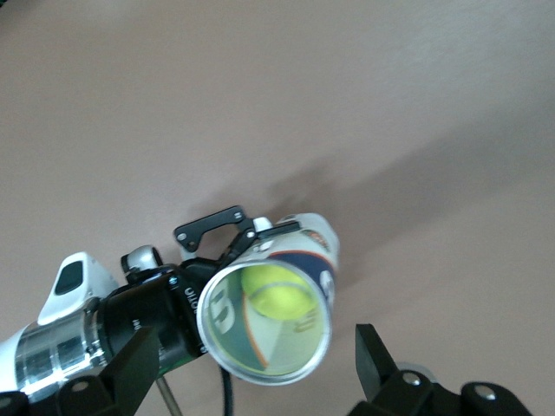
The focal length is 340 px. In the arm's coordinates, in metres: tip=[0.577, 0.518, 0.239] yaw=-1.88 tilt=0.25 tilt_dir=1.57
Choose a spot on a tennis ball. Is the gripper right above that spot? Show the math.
Tennis ball: pixel (279, 292)
Spot straight below the gripper: (290, 271)
Gap right in the image ≈ -0.009 m
Gap up in the image ≈ -0.019 m
Image right, in the arm's axes = (cos(yaw), sin(yaw)) = (cos(-1.88), sin(-1.88)) = (-0.304, -0.953)
Image up, in the arm's axes = (-sin(yaw), cos(yaw)) = (0.953, -0.304)
Move = gap right × image right + gap up × image up = -0.009 × (-0.304, -0.953) + (-0.019) × (0.953, -0.304) = (-0.015, 0.014) m
Goal = tip + move = (0.577, 0.518) + (-0.015, 0.014) = (0.562, 0.532) m
Distance to move = √((-0.015)² + 0.014²) = 0.021 m
Lined up (within 0.02 m)? 0.021 ≥ 0.02, so no
